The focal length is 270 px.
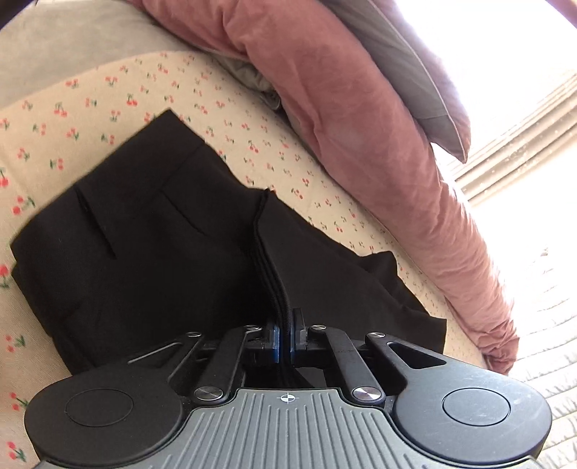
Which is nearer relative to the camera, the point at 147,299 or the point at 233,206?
the point at 147,299

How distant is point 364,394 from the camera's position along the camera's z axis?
0.061 m

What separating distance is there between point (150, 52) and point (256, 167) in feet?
0.700

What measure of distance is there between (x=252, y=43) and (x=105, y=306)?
363 millimetres

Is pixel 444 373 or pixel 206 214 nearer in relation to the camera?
pixel 444 373

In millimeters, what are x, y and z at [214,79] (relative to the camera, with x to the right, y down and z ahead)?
(-105, -242, 318)

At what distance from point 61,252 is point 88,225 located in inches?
0.89

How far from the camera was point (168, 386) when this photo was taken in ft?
0.202

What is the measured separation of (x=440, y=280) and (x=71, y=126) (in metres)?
0.663

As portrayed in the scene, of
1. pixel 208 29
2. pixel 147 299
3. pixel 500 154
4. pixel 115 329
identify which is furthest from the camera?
pixel 500 154

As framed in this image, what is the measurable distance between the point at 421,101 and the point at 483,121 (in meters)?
1.976

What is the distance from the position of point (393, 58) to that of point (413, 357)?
49.1cm

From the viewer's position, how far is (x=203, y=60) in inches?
12.82

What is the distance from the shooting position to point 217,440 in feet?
0.150

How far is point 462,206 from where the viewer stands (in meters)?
0.460

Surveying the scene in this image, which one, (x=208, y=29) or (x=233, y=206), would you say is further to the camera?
(x=208, y=29)

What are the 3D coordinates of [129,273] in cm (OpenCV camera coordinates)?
(-7.9, 1.1, 11.8)

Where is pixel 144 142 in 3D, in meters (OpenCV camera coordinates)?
(-0.093, -0.070, 0.147)

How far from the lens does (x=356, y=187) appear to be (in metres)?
0.411

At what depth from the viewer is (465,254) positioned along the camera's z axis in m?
0.482

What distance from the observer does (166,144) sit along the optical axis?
6.22 inches

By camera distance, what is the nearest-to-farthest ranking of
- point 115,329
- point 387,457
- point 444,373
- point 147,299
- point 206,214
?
1. point 387,457
2. point 444,373
3. point 115,329
4. point 147,299
5. point 206,214

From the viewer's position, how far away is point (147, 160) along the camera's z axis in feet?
0.480
